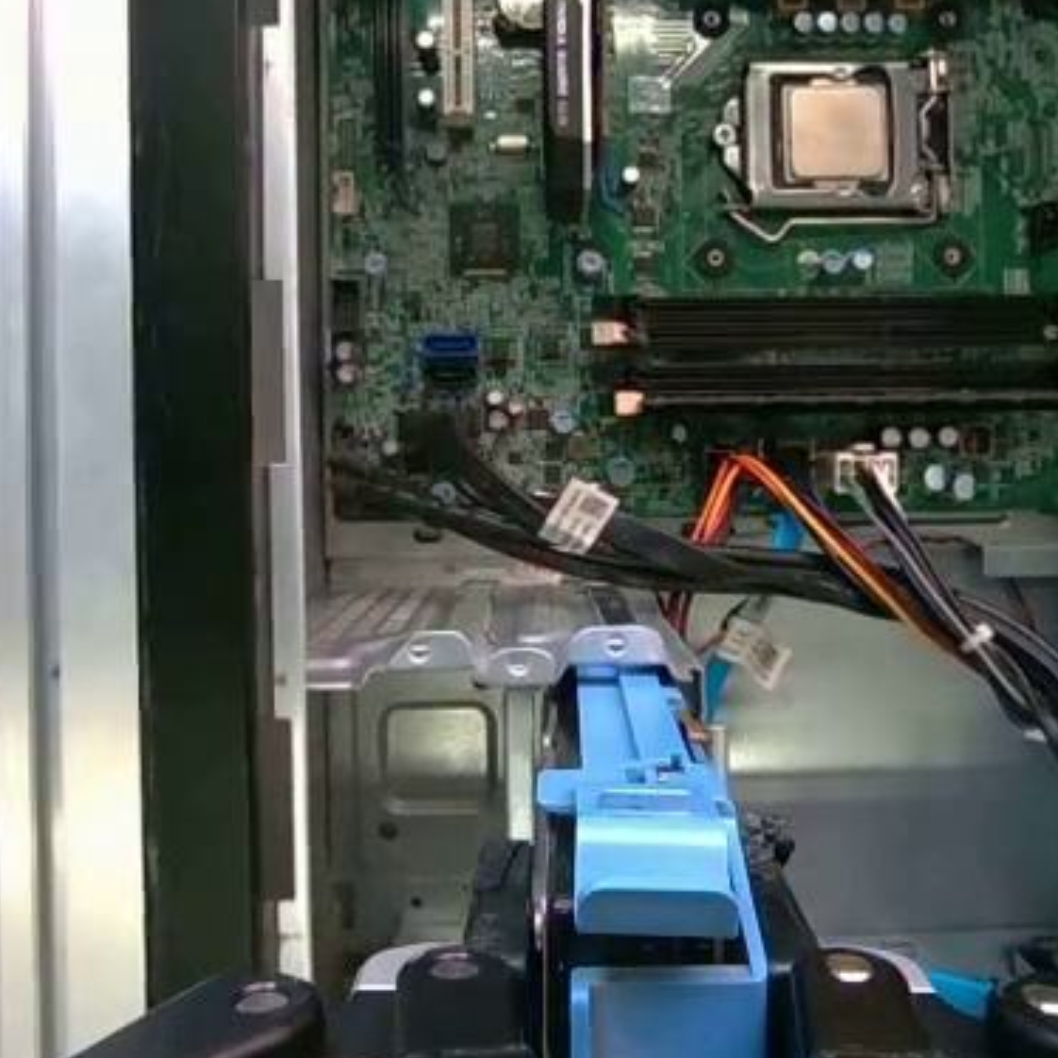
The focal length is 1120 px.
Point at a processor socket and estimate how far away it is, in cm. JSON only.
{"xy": [824, 140], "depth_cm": 34.7}
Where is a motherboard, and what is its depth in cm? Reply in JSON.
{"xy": [717, 157], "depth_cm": 35.0}
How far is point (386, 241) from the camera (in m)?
0.345
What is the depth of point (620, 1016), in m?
0.113
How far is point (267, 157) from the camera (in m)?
0.195
